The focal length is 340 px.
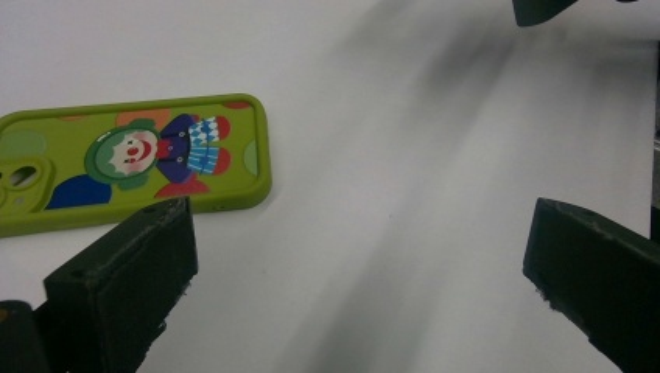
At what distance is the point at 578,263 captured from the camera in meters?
0.074

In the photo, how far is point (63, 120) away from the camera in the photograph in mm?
194

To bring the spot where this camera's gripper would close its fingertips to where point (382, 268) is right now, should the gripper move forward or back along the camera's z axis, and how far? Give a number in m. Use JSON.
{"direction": "forward", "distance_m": 0.056}

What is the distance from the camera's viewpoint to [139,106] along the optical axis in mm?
200

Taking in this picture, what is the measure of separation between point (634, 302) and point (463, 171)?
0.479ft

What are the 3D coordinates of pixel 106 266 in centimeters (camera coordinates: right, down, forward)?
(-3.8, 1.4, 5.8)

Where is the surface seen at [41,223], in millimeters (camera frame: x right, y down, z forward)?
(-139, 17, 161)

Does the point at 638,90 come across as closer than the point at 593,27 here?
Yes

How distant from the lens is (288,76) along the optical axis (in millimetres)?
239

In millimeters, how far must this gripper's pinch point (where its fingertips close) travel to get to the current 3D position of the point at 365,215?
72

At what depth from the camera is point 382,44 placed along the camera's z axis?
10.44 inches

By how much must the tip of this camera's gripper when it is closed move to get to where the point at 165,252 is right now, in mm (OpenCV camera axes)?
(-45, 7, -40)

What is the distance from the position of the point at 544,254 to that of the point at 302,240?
114 mm

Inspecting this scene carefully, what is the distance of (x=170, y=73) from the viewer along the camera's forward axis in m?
0.234

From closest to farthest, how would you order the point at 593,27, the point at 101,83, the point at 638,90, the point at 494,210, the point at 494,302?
the point at 494,302
the point at 494,210
the point at 101,83
the point at 638,90
the point at 593,27

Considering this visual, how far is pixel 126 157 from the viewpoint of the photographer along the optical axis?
18.2 cm

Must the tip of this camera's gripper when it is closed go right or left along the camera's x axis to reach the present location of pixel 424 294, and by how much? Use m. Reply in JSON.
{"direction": "right", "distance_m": 0.036}

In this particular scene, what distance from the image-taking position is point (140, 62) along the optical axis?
23.8cm

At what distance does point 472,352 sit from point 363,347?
50 millimetres

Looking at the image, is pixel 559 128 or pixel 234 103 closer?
pixel 234 103

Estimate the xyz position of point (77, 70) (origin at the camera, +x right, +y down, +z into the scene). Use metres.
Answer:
(-0.175, -0.080, 0.231)

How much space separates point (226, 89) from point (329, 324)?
0.165 meters

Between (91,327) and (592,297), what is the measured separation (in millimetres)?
96

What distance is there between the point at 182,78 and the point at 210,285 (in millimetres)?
149

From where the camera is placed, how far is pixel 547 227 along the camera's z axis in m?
0.081

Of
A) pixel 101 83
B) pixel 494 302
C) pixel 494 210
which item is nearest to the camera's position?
pixel 494 302

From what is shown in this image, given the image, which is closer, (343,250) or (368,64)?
(343,250)
